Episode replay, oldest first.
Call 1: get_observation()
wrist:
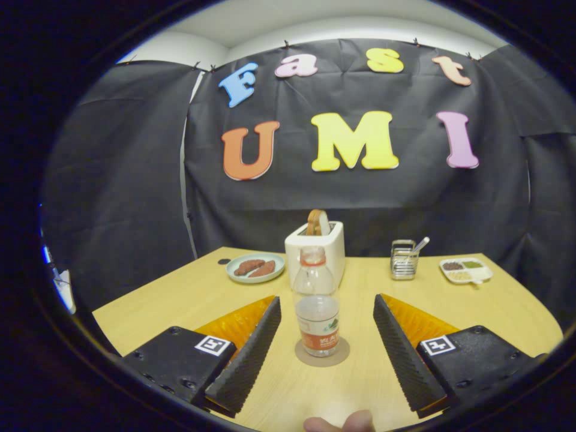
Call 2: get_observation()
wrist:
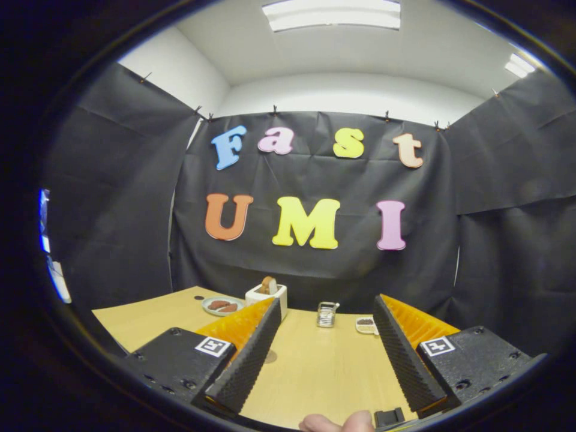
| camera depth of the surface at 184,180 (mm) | 1338 |
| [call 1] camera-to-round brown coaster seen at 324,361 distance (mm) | 232 |
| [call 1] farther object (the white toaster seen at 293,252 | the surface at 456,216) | surface at 456,216 |
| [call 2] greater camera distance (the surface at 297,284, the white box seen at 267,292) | surface at 297,284 |
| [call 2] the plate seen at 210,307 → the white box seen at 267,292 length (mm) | 293 |
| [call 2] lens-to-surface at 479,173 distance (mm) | 659 |
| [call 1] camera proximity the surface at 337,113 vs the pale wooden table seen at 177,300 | pale wooden table seen at 177,300 |
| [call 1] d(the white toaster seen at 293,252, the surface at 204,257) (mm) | 476 |
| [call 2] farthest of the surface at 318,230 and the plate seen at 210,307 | surface at 318,230 |
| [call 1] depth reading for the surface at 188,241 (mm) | 1069 |
